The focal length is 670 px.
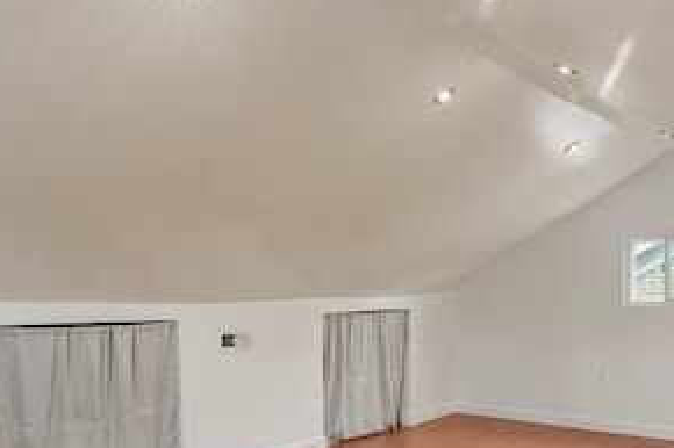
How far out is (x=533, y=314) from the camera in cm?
644

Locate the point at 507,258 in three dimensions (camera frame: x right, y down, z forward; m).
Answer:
(1.72, 0.38, 6.63)

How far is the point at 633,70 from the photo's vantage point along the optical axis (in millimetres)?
2519

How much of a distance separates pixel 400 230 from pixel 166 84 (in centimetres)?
251

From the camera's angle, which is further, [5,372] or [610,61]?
[5,372]

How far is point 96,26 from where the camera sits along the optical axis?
237 centimetres

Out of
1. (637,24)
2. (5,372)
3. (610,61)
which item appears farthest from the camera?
(5,372)

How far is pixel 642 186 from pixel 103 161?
481 centimetres

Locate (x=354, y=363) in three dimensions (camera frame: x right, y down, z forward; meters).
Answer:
(0.16, 1.22, 5.63)

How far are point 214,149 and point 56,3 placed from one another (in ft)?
3.51

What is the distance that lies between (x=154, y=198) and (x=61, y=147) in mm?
632

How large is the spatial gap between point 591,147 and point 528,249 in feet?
5.77

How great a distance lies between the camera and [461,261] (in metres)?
6.10

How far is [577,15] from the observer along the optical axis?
1.98 metres

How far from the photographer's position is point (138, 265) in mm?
3742

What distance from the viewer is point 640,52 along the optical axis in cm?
216

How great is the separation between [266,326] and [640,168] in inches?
141

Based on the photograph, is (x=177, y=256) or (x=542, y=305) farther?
(x=542, y=305)

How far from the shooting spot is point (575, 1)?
72.4 inches

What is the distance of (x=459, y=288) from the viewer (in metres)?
6.91

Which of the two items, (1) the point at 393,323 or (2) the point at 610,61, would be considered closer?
(2) the point at 610,61

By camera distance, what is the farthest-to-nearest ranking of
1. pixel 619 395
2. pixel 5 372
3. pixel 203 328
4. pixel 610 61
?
pixel 619 395
pixel 203 328
pixel 5 372
pixel 610 61

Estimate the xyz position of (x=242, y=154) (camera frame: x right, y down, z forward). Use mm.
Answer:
(-452, -320, 3308)
